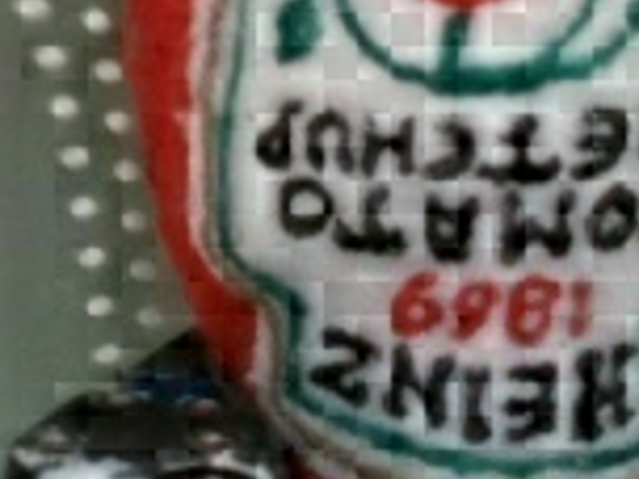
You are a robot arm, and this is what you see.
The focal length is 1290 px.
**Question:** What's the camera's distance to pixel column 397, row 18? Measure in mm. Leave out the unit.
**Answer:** 126

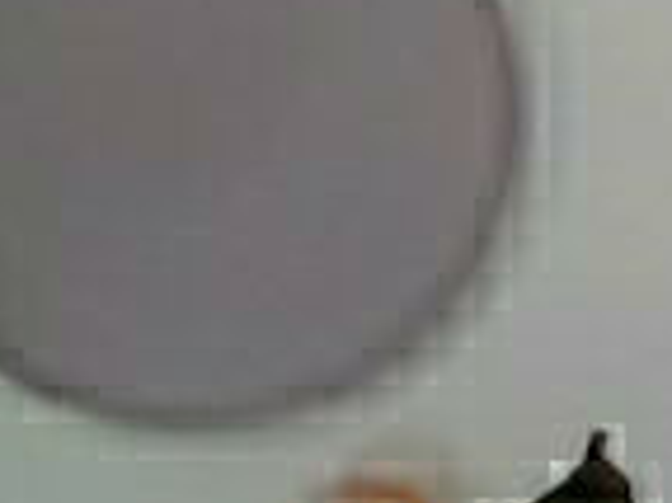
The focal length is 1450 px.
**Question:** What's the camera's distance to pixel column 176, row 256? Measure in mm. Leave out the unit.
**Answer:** 552

